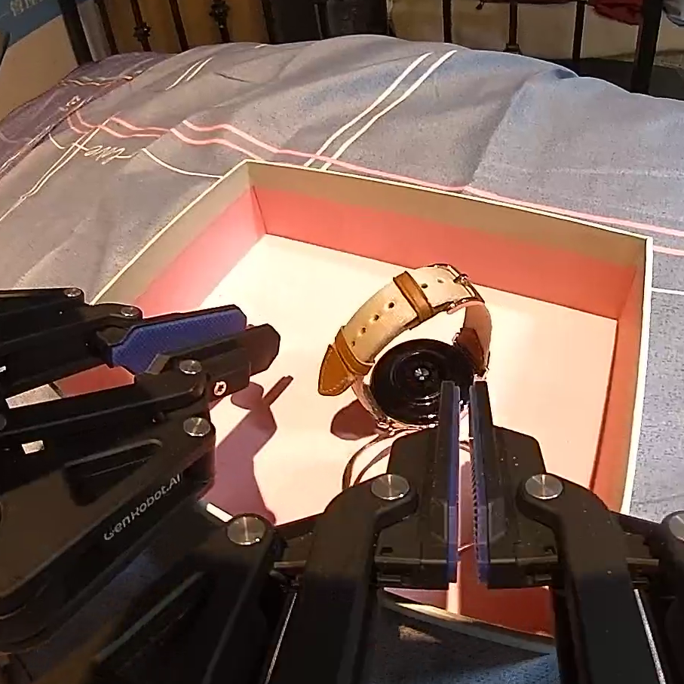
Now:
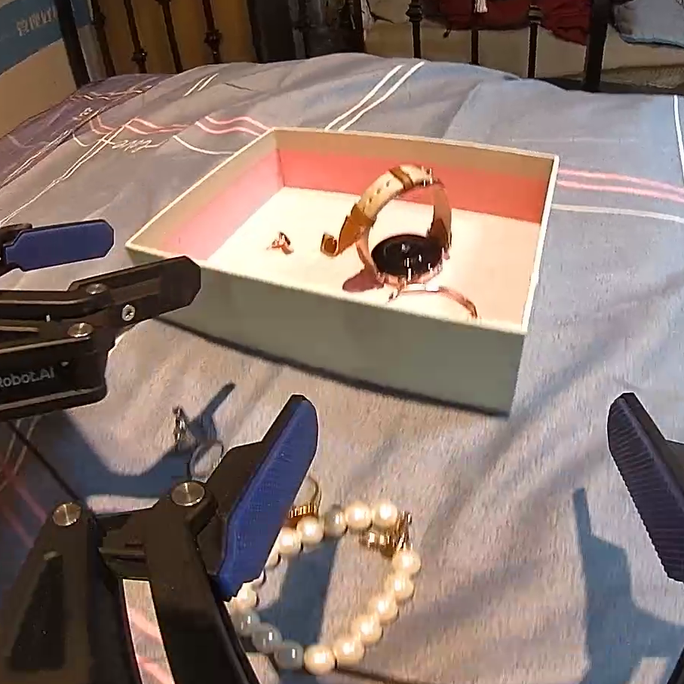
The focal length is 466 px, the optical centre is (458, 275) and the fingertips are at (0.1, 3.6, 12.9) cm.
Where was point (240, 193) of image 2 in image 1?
[213, 243]
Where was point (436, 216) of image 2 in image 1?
[467, 324]
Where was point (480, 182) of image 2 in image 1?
[537, 260]
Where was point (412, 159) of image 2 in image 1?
[440, 221]
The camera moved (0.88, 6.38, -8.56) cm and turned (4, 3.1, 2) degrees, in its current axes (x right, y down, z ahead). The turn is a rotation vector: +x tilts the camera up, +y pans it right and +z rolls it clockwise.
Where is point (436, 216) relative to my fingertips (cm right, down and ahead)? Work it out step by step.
In image 1: (467, 324)
Lens distortion: small
With the camera's turn undone = (467, 324) rotated by (-4, -3.1, -2) degrees = (444, 357)
Shift in y = 357 - 216 = 141 px
Pixels from centre = 357 - 275 = 82 px
Depth = (focal length * move down - pixels from centre * move ahead) / shift = (466 * 6.38 - 82 * (-8.56)) / 141 = (2973.08 - (-701.92)) / 141 = 3675 / 141 = 26.1 cm
Right of the camera = (x - centre x) * depth / focal length = (436 - 458) * 26.1 / 466 = -1.2 cm
Down from the camera = (y - centre y) * depth / focal length = (216 - 275) * 26.1 / 466 = -3.3 cm
Offset = (right, down, depth) - fingertips = (-1.2, -3.3, 26.1) - (0.1, 3.6, 12.9) = (-1.3, -6.9, 13.2) cm
Between the fingers? no
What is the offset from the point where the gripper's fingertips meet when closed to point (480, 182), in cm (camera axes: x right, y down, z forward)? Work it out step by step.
In image 1: (537, 260)
Lens distortion: small
With the camera's turn undone = (537, 260) rotated by (-4, -3.1, -2) degrees = (511, 290)
Shift in y = 290 - 182 = 108 px
Pixels from centre = 290 - 275 = 15 px
Depth = (focal length * move down - pixels from centre * move ahead) / shift = (466 * 6.38 - 15 * (-8.56)) / 108 = (2973.08 - (-128.4)) / 108 = 3101.48 / 108 = 28.7 cm
Right of the camera: about 1.3 cm
Down from the camera: about -5.9 cm
Offset = (right, down, depth) - fingertips = (1.3, -5.9, 28.7) - (0.1, 3.6, 12.9) = (1.2, -9.5, 15.8) cm
Between the fingers? no
